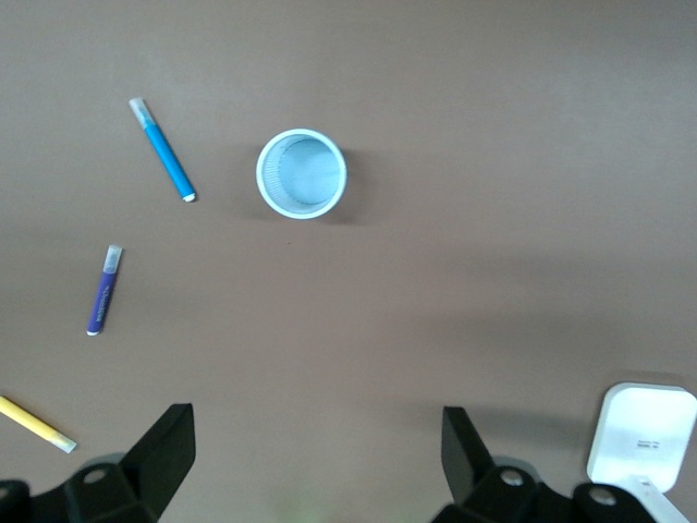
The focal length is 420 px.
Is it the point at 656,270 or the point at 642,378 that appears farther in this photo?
the point at 642,378

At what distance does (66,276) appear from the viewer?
1.856ft

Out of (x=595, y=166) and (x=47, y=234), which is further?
(x=47, y=234)

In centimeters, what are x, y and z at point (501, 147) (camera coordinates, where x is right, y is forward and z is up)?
(18.2, 51.0, 14.0)

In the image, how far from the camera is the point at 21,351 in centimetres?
59.5

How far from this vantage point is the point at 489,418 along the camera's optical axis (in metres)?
0.599

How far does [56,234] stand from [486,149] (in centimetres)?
56.5

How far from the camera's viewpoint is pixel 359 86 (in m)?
0.497

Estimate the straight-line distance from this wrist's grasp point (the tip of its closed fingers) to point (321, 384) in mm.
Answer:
445

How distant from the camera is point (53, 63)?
0.500m

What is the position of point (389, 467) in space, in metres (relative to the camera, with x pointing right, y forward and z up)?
(0.057, 0.624, -0.305)

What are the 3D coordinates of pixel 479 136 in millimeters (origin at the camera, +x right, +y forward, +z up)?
(155, 507, 153)

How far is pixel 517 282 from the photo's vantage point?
550 mm

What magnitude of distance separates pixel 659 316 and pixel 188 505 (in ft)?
2.418

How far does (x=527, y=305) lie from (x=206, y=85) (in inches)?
19.34

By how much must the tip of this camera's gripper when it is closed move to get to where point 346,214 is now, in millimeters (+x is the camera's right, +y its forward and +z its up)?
(5, 371, 122)

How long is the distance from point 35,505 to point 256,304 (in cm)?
46.8

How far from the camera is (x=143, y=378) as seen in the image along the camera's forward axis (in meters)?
0.600

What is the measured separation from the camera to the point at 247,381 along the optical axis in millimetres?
596

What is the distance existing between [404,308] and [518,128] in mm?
265

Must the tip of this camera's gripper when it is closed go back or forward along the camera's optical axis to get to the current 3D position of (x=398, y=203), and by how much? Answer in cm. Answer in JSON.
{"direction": "forward", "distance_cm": 36.6}

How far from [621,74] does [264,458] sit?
692 mm

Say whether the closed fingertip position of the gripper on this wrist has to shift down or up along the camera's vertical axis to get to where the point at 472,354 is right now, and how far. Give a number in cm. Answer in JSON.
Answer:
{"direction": "down", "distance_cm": 6.5}

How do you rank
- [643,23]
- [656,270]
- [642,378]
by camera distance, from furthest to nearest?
1. [642,378]
2. [656,270]
3. [643,23]

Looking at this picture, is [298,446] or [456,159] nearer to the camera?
[456,159]

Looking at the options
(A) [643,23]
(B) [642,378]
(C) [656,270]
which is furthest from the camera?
(B) [642,378]

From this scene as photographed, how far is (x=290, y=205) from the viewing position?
46.8cm
